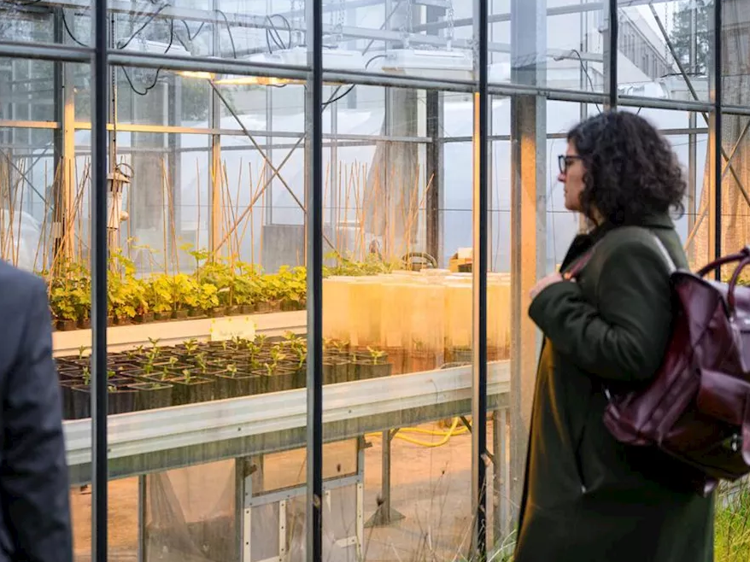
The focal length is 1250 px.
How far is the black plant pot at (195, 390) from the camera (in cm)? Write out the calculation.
Endpoints: (172, 392), (214, 387)
Actual span ≈ 12.4 cm
Apparent span = √((214 − 172)² + (392 − 387)²) = 42 px
Distance = focal length × actual span ÷ apparent span = 1250 × 12.4 ÷ 42 = 369.0 cm
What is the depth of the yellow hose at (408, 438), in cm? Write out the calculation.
Endpoints: (364, 447), (469, 429)
Actual span ≈ 37.4 cm
Apparent span = √((469 − 364)² + (447 − 429)²) = 107 px
Distance = focal length × actual span ÷ apparent span = 1250 × 37.4 ÷ 107 = 436.9 cm
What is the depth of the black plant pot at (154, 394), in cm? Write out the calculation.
Endpoints: (130, 385), (172, 385)
Actual span ≈ 11.7 cm
Apparent span = 172 − 130 = 42 px
Distance = focal length × actual span ÷ apparent span = 1250 × 11.7 ÷ 42 = 348.2 cm
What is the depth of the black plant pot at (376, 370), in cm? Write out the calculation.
Endpoints: (356, 371), (392, 367)
Actual span ≈ 12.0 cm
Apparent span = √((392 − 356)² + (371 − 367)²) = 36 px
Distance = focal length × actual span ÷ apparent span = 1250 × 12.0 ÷ 36 = 416.7 cm
